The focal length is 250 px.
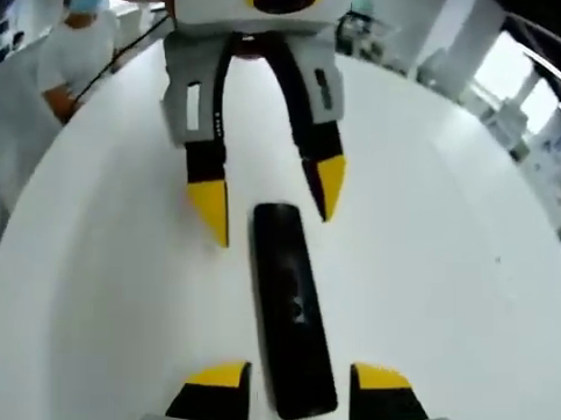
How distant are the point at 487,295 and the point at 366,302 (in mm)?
179

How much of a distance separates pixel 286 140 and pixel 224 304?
19.2cm

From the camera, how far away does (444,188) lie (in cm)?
29.9

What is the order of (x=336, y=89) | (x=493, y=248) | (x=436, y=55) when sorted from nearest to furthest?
(x=336, y=89) < (x=493, y=248) < (x=436, y=55)

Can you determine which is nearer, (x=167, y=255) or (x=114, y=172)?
(x=167, y=255)

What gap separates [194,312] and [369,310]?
129 millimetres

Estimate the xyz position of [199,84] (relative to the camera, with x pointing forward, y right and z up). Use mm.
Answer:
(117, -45, 70)

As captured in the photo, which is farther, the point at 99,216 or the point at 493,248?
the point at 493,248

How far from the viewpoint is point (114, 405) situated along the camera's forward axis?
91mm

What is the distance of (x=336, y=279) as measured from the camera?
0.180 metres

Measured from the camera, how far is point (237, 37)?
0.363ft

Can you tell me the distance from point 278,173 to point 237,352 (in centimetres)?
16.4

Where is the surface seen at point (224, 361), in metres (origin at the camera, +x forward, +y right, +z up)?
(0.129, -0.036, -0.093)

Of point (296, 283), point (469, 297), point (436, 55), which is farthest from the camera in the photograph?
point (436, 55)

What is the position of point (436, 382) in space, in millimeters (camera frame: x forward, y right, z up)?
(135, 128, -138)

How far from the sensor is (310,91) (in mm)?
128

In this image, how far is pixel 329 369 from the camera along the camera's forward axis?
12.5cm

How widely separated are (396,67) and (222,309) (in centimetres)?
256.8

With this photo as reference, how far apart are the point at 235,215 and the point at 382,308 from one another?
14.1 cm

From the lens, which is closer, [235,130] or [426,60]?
[235,130]

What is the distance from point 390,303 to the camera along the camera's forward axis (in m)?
0.174

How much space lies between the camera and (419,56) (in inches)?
89.79

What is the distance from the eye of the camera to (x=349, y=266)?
189mm
